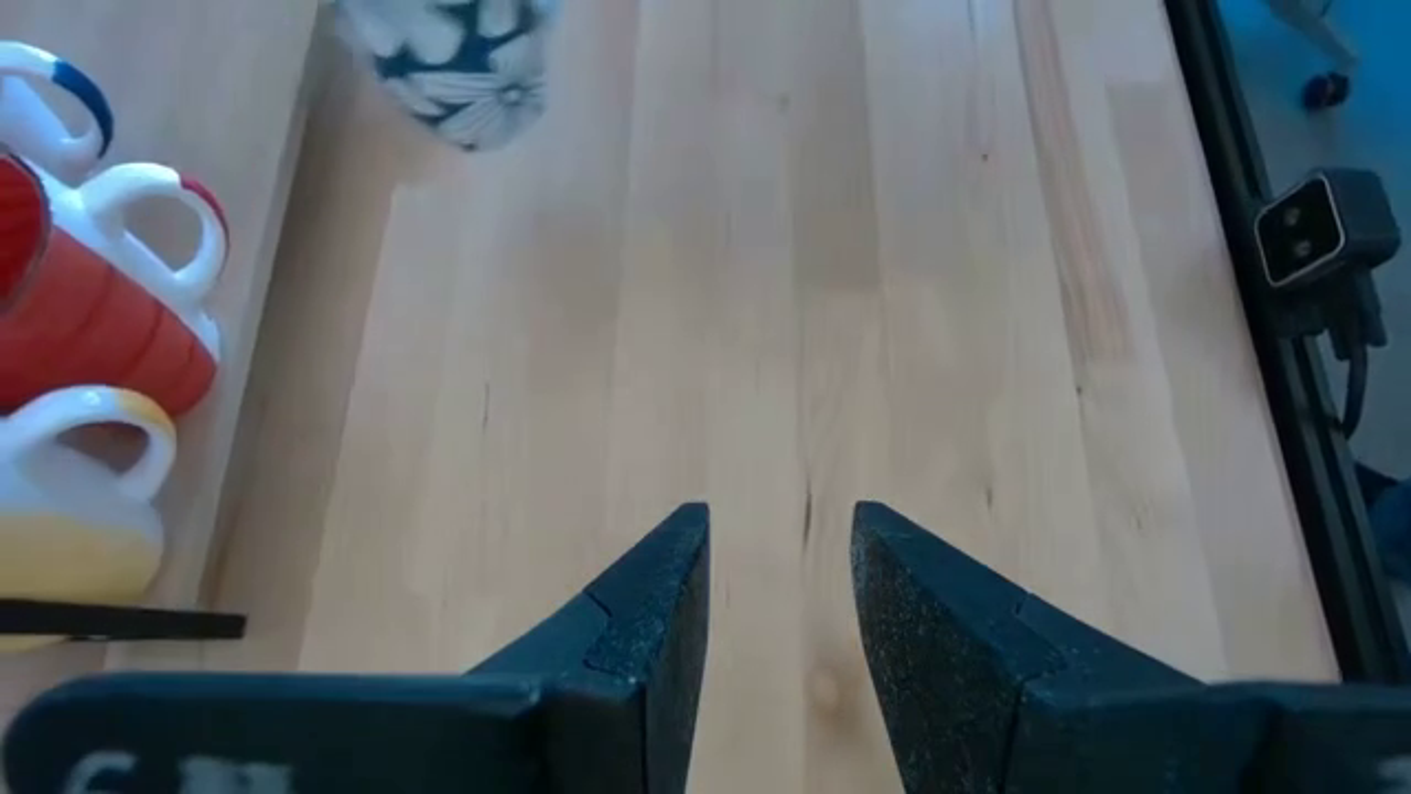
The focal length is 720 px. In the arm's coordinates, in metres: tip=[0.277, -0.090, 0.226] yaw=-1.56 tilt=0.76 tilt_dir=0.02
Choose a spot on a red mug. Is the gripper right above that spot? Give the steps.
Red mug: at (95, 329)
Going straight down, the gripper lands at: (742, 652)
Error right in the image ~ -0.236 m
Error up in the image ~ 0.103 m
Image right, in the arm's axes = (cos(yaw), sin(yaw)) = (cos(-1.56), sin(-1.56)) = (0.011, -1.000)
Image up, in the arm's axes = (-sin(yaw), cos(yaw)) = (1.000, 0.011)
Move = error right * image right + error up * image up = -0.236 * (0.011, -1.000) + 0.103 * (1.000, 0.011) = (0.100, 0.237) m
Target = tip + move = (0.277, -0.090) + (0.100, 0.237) = (0.377, 0.147) m
Distance to move = sqrt(0.100**2 + 0.237**2) = 0.257 m
Lined up (within 0.02 m)? 0.257 >= 0.02, so no
